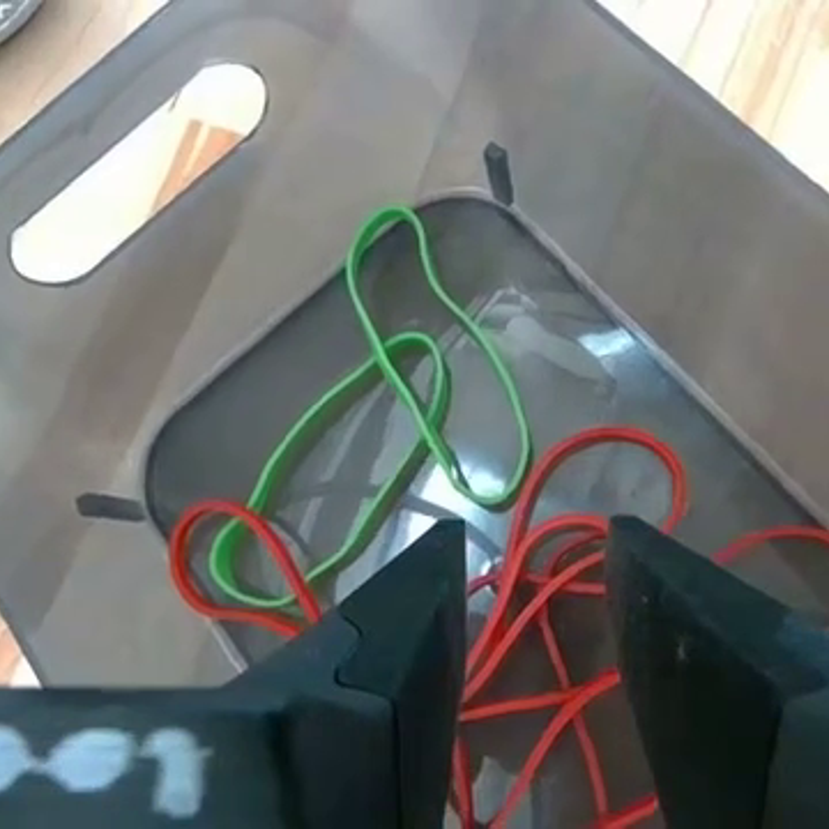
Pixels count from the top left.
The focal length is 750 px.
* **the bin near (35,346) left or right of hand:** Left.
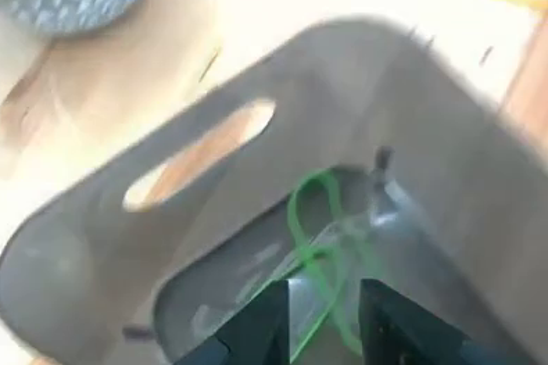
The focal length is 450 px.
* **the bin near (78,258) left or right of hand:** Left.
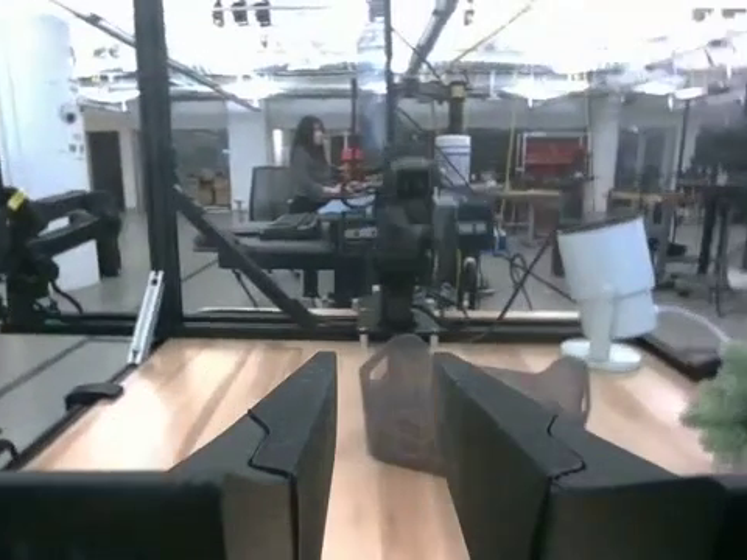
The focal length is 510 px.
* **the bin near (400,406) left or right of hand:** Right.
